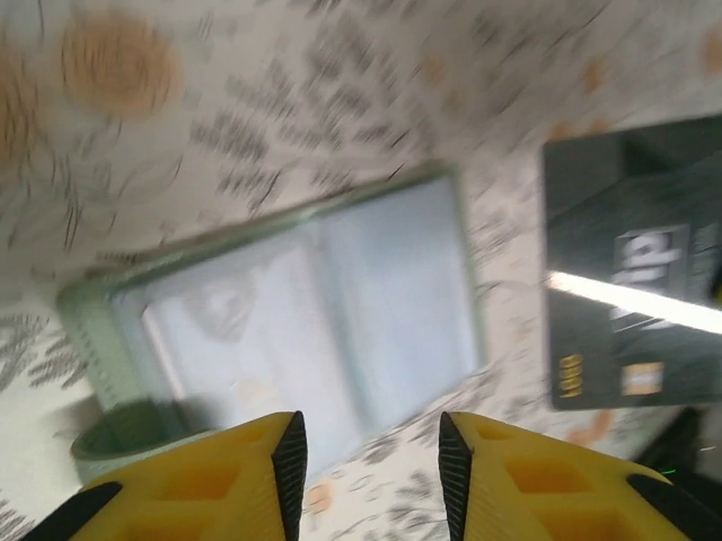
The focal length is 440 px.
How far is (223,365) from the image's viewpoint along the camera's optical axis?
144 mm

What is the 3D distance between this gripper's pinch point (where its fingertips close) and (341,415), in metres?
0.085

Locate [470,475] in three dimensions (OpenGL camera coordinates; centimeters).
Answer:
(1.7, -3.2, -6.8)

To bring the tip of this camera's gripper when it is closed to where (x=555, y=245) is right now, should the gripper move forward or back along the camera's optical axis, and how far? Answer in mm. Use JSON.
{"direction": "forward", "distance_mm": 25}

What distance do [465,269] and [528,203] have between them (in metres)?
0.061

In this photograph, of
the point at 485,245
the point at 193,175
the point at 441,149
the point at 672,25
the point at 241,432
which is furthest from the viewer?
the point at 672,25

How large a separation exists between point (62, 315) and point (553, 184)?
139 millimetres

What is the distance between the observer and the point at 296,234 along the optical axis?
0.513ft

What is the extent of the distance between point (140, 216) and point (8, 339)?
0.047 m

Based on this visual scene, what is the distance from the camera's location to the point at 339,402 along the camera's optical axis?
0.173m

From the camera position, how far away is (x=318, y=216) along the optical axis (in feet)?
0.536

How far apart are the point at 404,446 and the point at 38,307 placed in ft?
0.521

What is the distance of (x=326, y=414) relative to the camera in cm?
17.0

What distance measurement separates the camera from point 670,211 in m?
0.111

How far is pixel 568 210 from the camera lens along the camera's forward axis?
115 mm

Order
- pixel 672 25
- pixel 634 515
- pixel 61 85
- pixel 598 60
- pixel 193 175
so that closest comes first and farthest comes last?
pixel 634 515 < pixel 61 85 < pixel 193 175 < pixel 598 60 < pixel 672 25

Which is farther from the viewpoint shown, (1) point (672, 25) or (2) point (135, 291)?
(1) point (672, 25)

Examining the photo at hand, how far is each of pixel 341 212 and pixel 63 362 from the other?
10.1 centimetres

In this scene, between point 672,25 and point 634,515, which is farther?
point 672,25

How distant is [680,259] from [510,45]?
5.73 inches

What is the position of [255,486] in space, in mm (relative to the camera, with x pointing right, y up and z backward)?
(-16, -31, -62)

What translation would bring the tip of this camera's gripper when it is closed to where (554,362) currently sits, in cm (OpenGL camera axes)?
(5.5, 0.7, -3.8)

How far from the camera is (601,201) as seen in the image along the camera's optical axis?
11.3 centimetres

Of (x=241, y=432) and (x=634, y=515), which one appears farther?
(x=241, y=432)

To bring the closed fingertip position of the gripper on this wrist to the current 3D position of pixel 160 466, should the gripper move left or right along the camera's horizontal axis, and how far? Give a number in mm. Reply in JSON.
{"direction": "left", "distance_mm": 34}

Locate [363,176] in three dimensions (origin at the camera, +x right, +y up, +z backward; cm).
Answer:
(0.0, 3.8, -17.5)

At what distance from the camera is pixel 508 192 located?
227 mm
